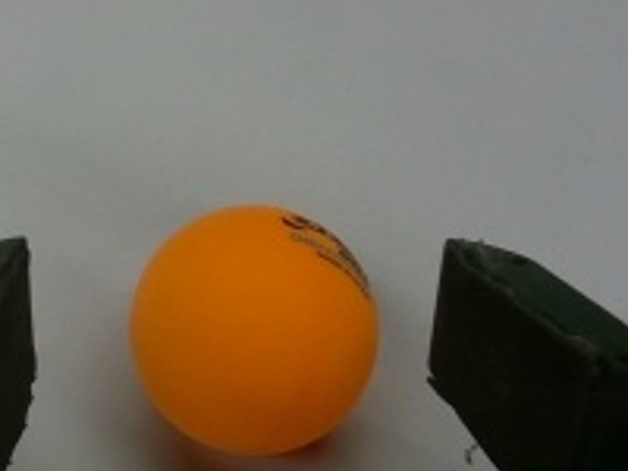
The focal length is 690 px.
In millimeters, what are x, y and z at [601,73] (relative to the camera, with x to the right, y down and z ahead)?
(71, -41, 192)

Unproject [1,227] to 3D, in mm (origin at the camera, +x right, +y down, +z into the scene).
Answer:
(-66, -2, 136)

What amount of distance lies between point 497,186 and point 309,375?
0.09m

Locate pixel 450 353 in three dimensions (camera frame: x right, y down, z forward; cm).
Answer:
(1.8, 1.6, 10.0)

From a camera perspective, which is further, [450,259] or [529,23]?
[529,23]

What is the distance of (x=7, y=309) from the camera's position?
0.253 ft

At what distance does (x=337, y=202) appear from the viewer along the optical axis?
15.6cm

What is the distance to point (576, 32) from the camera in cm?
19.8

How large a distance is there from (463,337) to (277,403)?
2.7 cm

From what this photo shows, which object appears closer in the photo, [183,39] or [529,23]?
[183,39]

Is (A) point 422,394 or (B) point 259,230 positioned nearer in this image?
(B) point 259,230

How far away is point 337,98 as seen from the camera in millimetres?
171

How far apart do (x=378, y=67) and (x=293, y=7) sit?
2.8 centimetres

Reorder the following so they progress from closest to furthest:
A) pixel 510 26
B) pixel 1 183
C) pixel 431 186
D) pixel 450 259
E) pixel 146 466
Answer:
pixel 450 259 < pixel 146 466 < pixel 1 183 < pixel 431 186 < pixel 510 26

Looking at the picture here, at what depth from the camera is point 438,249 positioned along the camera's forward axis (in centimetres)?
15.6

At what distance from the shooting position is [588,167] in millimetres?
175

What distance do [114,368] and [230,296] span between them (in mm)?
42

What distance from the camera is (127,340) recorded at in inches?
5.13

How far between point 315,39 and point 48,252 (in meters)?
0.09

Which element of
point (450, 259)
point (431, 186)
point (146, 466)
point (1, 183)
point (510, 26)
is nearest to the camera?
point (450, 259)

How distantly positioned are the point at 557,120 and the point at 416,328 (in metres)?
0.07

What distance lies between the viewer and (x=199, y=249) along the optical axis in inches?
4.09

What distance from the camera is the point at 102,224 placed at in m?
0.14
